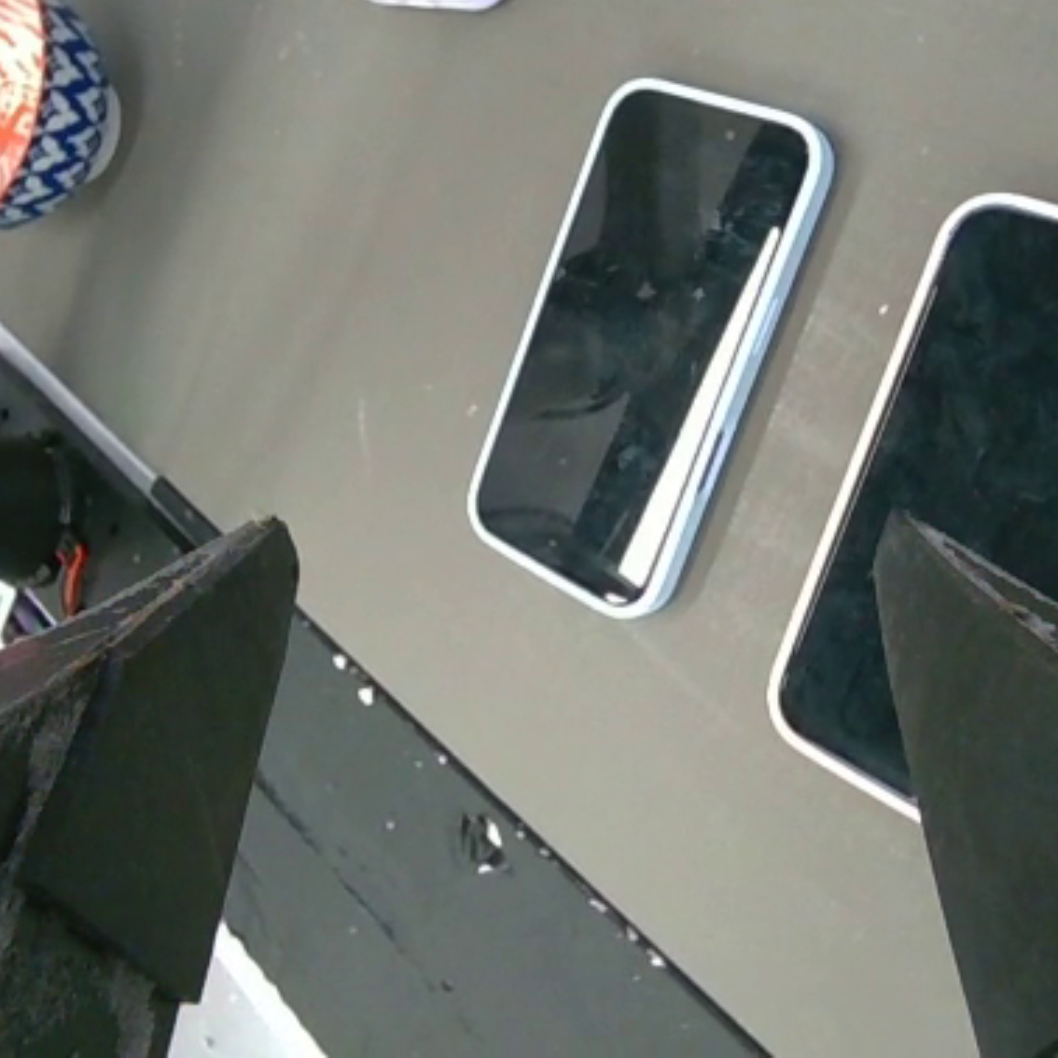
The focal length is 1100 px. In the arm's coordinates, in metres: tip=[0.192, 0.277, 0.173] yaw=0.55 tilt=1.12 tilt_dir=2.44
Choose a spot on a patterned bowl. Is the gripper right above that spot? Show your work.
Patterned bowl: pixel (6, 104)
Where the gripper would land: (924, 553)
Gap right in the image ≈ -0.368 m
Gap up in the image ≈ 0.186 m
Image right, in the arm's axes = (cos(yaw), sin(yaw)) = (cos(0.55), sin(0.55)) = (0.853, 0.523)
Image up, in the arm's axes = (-sin(yaw), cos(yaw)) = (-0.523, 0.853)
Move = gap right * image right + gap up * image up = -0.368 * (0.853, 0.523) + 0.186 * (-0.523, 0.853) = (-0.411, -0.034) m
New position = tip + move = (0.192, 0.277) + (-0.411, -0.034) = (-0.219, 0.243) m
Length of the move = sqrt((-0.411)^2 + (-0.034)^2) = 0.412 m
Lined up (within 0.02 m)? 0.412 >= 0.02, so no
